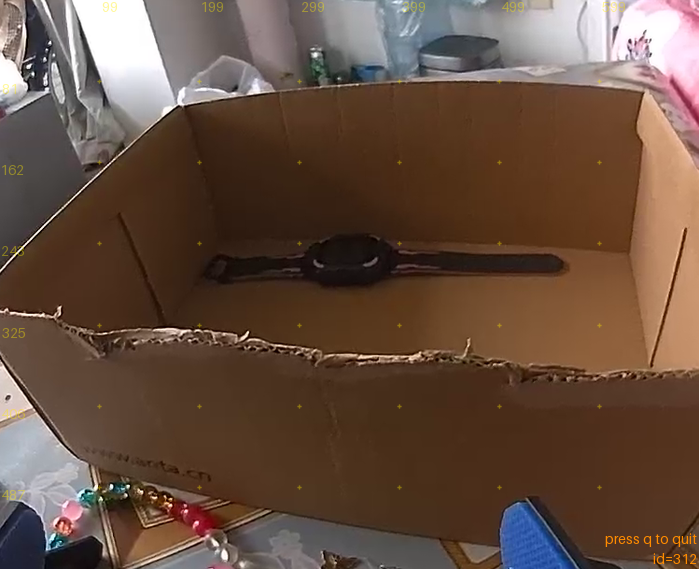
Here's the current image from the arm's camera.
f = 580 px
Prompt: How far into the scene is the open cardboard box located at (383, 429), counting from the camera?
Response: I'd say 0.18 meters.

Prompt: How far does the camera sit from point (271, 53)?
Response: Somewhere near 2.06 meters.

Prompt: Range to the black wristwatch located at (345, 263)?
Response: The depth is 0.36 meters.

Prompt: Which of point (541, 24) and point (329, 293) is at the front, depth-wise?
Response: Point (329, 293) is closer to the camera.

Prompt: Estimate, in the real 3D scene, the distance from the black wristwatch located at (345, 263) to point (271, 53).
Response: That's roughly 1.93 meters.

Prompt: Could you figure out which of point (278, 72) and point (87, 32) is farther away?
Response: Farther: point (278, 72)

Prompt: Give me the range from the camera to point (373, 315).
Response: Around 0.34 meters.

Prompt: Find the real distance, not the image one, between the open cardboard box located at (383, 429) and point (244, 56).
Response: My estimate is 2.19 meters.

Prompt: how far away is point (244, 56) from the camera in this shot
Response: Close to 2.11 meters.

